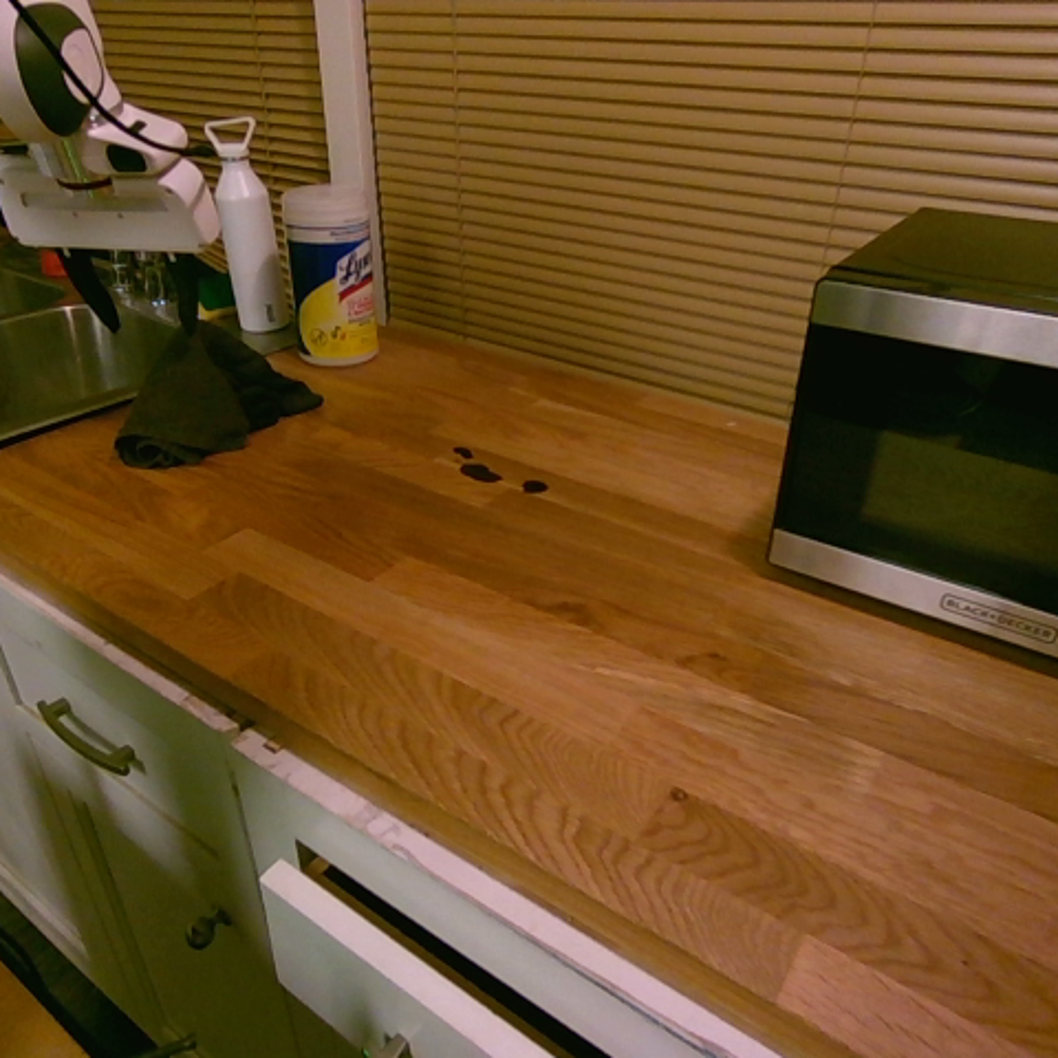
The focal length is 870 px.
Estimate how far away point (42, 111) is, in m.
0.629
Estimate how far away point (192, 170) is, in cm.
78.0
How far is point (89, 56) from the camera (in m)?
0.662
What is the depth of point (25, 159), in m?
0.787
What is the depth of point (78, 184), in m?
0.767
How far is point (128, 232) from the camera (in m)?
0.805
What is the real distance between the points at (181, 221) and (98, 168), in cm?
7.6
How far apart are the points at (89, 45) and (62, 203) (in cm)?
17.7
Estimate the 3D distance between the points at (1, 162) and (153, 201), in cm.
14.8
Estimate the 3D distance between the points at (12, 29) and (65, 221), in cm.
22.4
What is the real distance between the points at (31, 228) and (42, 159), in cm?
9.8
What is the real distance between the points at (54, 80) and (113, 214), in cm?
17.8
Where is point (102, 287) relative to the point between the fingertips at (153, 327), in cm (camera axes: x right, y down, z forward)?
-4.1, -3.4, -2.4
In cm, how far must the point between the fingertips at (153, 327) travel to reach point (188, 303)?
6.4
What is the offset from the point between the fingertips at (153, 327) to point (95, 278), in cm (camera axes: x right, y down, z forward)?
-4.3, -4.0, -3.5
